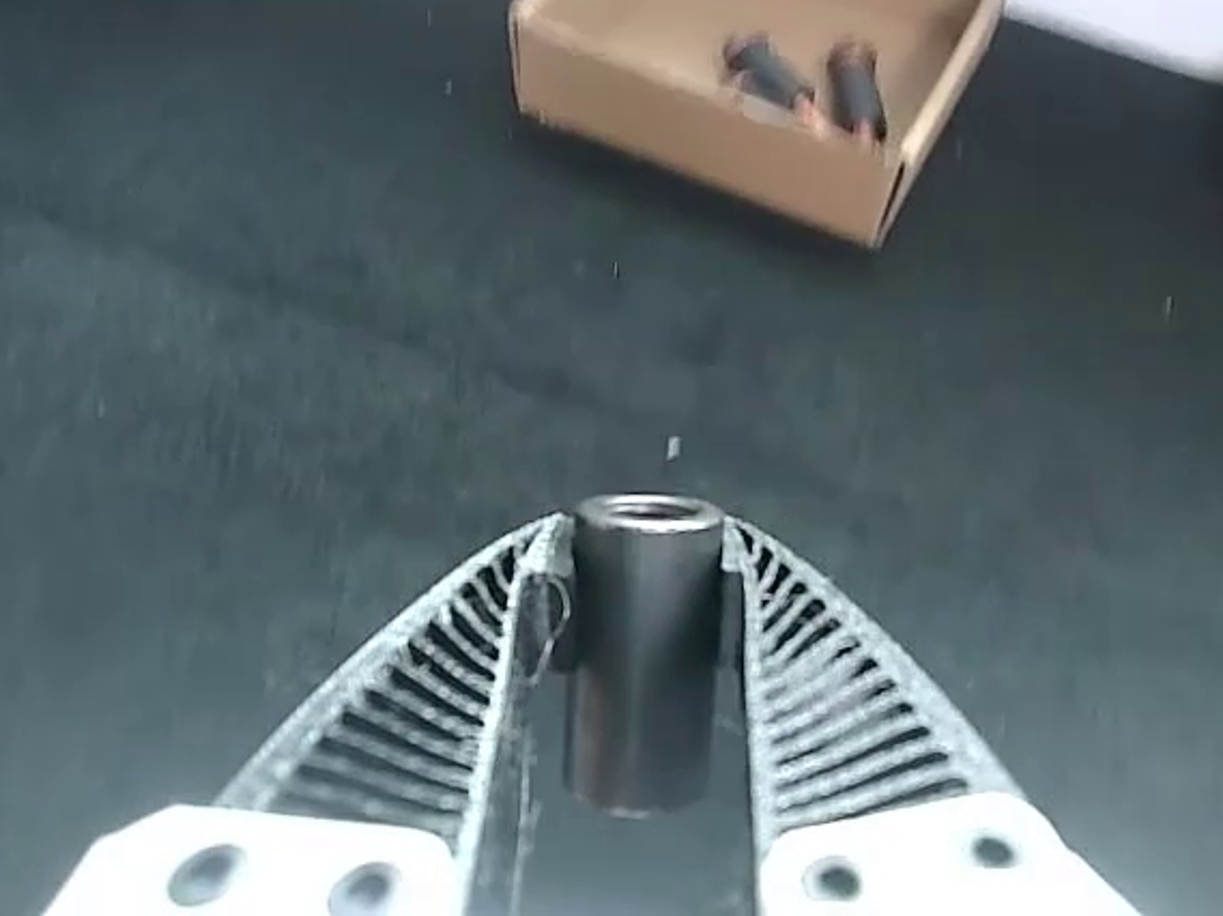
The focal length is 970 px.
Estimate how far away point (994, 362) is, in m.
0.324
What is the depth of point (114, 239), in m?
0.318
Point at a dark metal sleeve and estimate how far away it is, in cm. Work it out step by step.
Position in the image: (648, 551)
Opposite edges: (574, 653), (716, 658)
Span in pixels = sqrt((716 - 574)^2 + (658 - 653)^2) = 142 px
True span: about 1.8 cm
Distance = focal length * true span / span in pixels = 970 * 1.8 / 142 = 12.3 cm
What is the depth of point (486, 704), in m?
0.096
